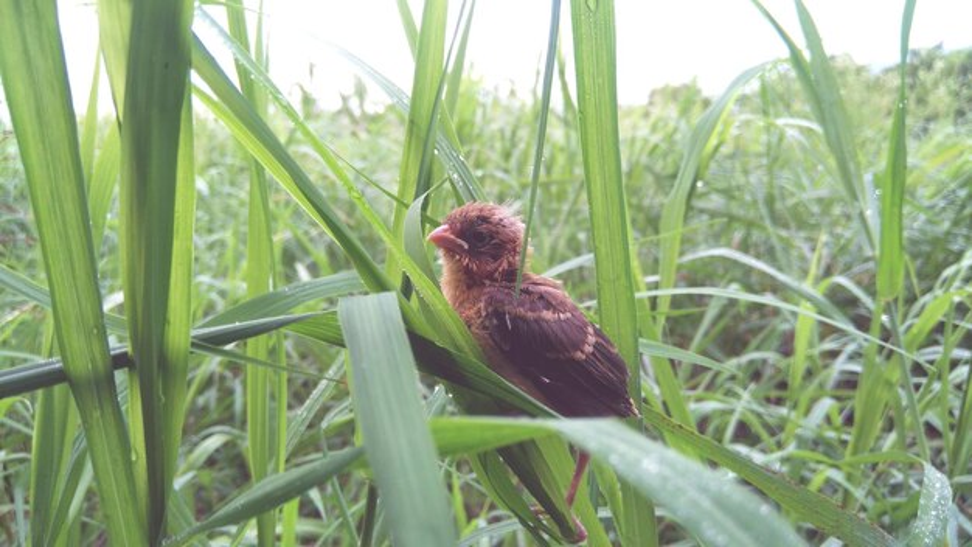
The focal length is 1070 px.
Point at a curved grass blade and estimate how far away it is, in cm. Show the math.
Pixel: (687, 187)
Opposite edges: (656, 327), (749, 69)
Span in pixels = sqrt((749 - 656)^2 + (327 - 69)^2) = 274 px
Actual span: about 14.6 cm
Distance from the camera = focal length * actual span / span in pixels = 1070 * 14.6 / 274 = 57.0 cm
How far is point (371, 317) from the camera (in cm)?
34.6
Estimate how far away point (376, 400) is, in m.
0.317
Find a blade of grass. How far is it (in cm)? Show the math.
Pixel: (179, 297)
Opposite edges: (166, 505), (188, 92)
Span in pixels = sqrt((188 - 166)^2 + (505 - 92)^2) = 414 px
Actual span: about 15.1 cm
Distance from the camera = focal length * actual span / span in pixels = 1070 * 15.1 / 414 = 39.0 cm
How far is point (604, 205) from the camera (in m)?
0.422
